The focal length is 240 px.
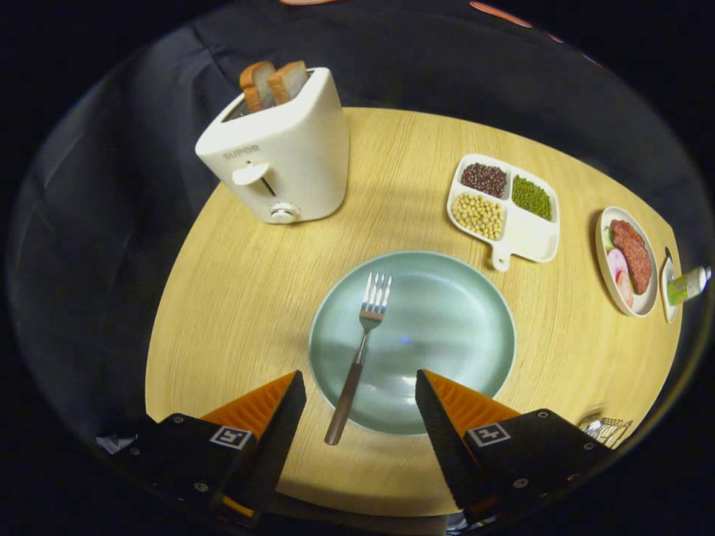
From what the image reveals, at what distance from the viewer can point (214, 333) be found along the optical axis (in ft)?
0.86

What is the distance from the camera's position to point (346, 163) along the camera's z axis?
1.024 feet

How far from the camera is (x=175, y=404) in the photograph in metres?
0.23

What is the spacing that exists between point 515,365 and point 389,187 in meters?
0.30

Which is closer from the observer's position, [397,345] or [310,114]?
[310,114]

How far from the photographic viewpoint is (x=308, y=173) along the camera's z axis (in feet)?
0.69

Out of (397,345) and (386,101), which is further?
(386,101)

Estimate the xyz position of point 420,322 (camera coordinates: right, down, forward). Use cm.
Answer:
(6.3, 6.2, 23.3)

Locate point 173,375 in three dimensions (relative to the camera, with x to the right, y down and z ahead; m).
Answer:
(-0.270, 0.175, 0.245)

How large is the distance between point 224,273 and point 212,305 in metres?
0.05

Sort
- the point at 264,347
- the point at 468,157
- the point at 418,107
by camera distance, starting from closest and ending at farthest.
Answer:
the point at 264,347 → the point at 468,157 → the point at 418,107

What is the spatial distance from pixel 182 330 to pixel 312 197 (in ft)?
0.90

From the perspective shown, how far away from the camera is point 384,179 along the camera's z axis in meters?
0.32

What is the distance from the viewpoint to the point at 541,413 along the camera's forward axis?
59 mm

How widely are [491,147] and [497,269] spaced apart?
284mm

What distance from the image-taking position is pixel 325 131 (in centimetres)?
19.9

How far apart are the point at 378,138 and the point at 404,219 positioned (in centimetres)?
20.5

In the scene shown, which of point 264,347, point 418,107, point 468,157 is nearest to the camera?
point 264,347

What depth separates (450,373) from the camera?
0.687 feet

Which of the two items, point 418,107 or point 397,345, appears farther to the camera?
point 418,107

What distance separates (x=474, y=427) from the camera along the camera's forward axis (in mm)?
69

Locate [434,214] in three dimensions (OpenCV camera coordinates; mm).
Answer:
(96, -77, 288)

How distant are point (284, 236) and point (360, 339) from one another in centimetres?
17.4
